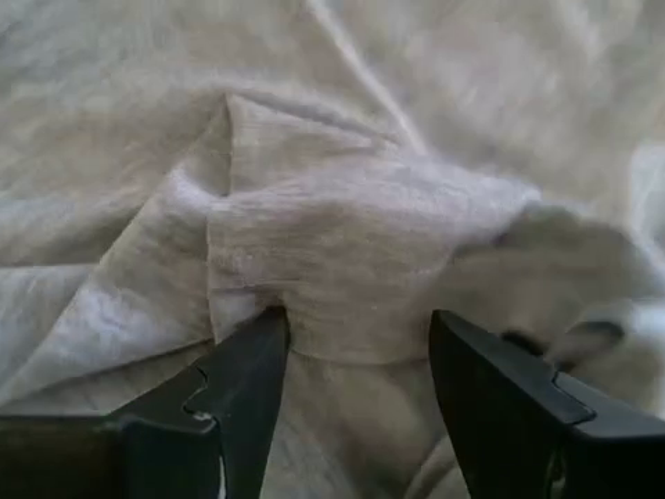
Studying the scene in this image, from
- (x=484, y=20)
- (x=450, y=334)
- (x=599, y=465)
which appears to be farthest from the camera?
(x=484, y=20)

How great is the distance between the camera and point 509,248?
111mm

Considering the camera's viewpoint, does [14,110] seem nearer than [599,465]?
No

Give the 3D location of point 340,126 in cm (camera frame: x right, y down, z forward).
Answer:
(0.2, -3.1, 11.4)

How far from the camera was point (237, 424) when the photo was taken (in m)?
0.07

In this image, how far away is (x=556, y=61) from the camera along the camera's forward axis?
0.435 ft

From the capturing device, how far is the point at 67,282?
0.330ft

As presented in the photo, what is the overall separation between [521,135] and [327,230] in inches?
2.44

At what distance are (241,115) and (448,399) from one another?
0.262 feet

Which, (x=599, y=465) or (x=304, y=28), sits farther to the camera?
(x=304, y=28)

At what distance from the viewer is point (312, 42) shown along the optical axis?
116mm

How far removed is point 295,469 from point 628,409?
7.5 cm

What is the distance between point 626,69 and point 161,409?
15.5 centimetres

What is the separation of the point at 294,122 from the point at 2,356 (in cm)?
8.7

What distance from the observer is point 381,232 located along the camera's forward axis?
10.5cm

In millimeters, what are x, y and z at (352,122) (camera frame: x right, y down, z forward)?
(5, -32, 114)

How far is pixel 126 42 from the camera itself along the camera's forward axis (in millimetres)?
111

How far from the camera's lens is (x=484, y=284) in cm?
11.2

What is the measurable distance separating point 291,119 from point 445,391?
72mm

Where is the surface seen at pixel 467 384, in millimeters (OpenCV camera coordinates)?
(24, 25, 83)

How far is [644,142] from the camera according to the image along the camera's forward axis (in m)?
0.13

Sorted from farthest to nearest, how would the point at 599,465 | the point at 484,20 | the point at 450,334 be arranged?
the point at 484,20
the point at 450,334
the point at 599,465
